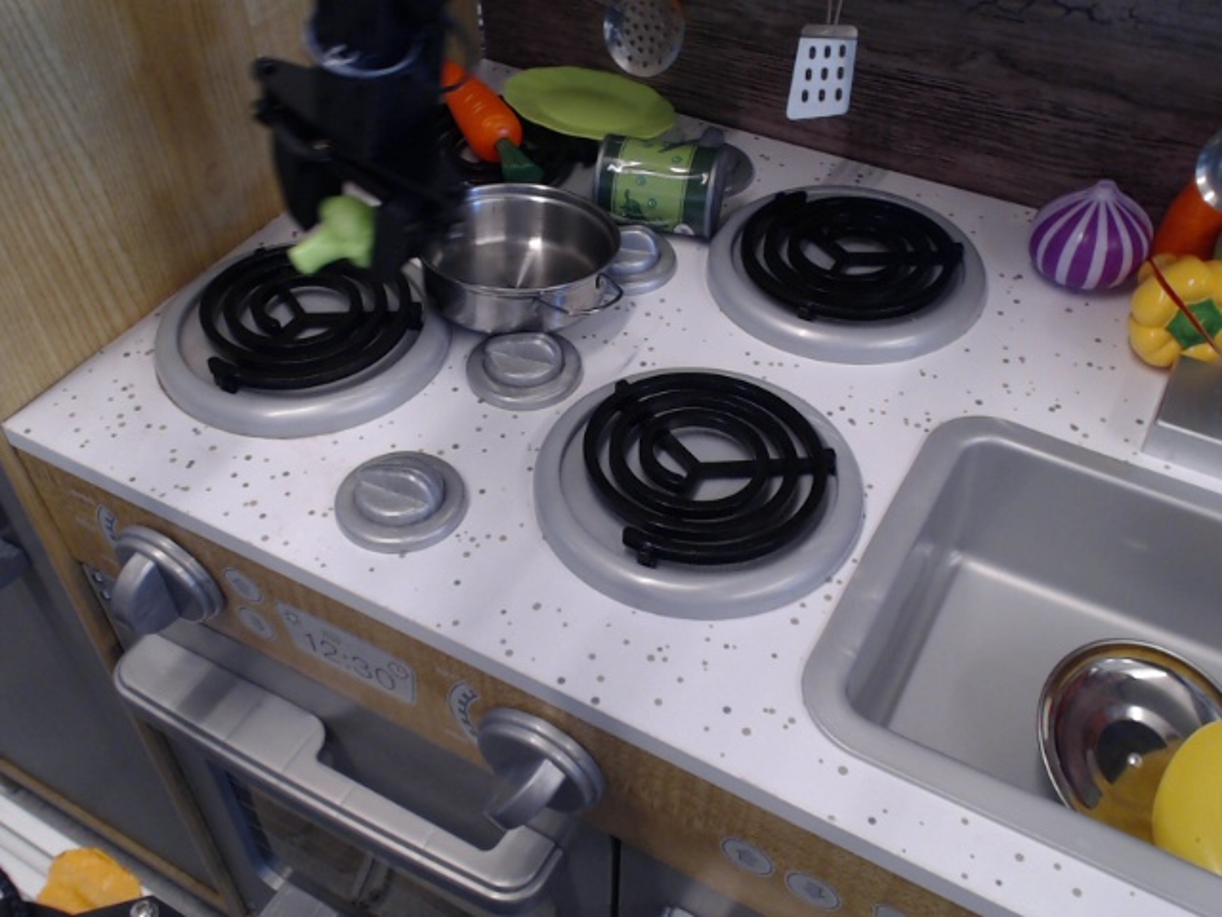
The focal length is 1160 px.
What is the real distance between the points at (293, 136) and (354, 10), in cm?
8.6
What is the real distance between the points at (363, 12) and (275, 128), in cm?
9.2
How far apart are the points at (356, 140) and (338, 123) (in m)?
0.009
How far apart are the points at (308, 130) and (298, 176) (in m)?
0.019
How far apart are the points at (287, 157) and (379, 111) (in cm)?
6.4
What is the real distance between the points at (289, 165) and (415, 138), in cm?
5.8
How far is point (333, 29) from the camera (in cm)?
40.6
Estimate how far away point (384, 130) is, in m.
0.443
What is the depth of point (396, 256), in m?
0.480
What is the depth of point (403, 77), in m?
0.418
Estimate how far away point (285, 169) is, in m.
0.481
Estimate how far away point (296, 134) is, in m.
0.469
